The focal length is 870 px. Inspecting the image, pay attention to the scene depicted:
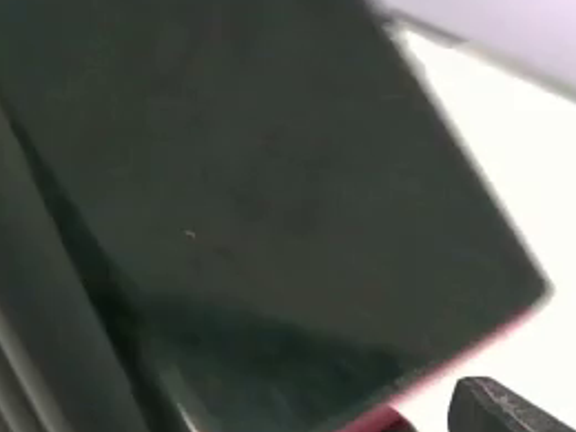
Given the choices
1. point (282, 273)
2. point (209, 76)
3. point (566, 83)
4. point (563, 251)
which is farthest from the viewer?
point (566, 83)

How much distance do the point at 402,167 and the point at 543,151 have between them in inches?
13.03

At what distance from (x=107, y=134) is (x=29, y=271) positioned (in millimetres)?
50

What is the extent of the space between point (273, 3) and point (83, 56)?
0.08 m

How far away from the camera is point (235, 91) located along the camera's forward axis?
1.003ft

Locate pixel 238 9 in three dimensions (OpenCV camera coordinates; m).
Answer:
(-0.018, -0.074, 0.322)

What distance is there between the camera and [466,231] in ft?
1.06

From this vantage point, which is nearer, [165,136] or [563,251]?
[165,136]

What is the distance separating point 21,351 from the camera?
10.53 inches

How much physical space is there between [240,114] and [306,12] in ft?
0.19

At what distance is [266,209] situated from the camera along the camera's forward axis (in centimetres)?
29.1

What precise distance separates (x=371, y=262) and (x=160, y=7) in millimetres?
114

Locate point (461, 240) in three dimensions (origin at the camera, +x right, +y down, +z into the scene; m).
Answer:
(0.063, 0.009, 0.320)

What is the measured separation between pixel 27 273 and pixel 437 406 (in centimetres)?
30.9

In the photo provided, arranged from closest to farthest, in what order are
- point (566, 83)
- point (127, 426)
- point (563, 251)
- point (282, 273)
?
point (127, 426) < point (282, 273) < point (563, 251) < point (566, 83)

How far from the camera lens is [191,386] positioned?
10.11 inches

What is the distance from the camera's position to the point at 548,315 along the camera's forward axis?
0.57 metres

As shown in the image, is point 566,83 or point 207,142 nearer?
point 207,142

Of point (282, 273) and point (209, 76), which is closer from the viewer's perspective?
point (282, 273)

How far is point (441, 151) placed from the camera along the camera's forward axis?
335 millimetres

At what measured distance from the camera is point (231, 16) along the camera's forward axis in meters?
0.32

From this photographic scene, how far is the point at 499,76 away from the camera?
0.64 meters

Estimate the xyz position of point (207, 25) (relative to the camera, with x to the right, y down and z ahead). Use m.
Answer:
(-0.029, -0.066, 0.313)
